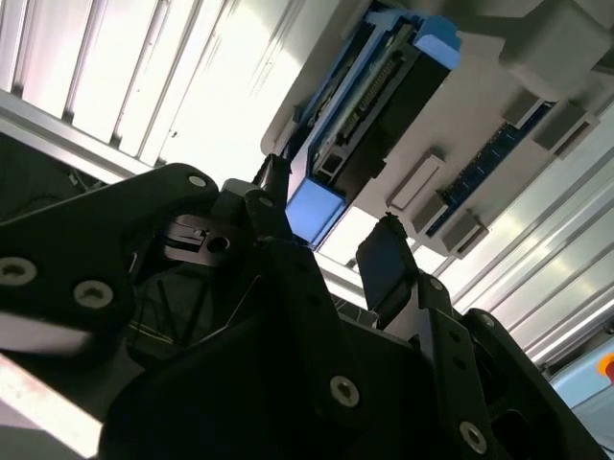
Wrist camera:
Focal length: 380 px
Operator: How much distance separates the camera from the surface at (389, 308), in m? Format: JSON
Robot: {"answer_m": 0.123}
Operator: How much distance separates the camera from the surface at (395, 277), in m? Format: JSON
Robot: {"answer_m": 0.128}
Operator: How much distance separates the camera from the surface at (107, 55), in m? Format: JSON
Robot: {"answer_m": 0.282}
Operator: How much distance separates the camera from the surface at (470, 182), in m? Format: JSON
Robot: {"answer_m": 0.302}
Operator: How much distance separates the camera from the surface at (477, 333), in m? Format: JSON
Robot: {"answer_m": 0.111}
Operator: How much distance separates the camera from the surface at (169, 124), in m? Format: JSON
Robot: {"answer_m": 0.309}
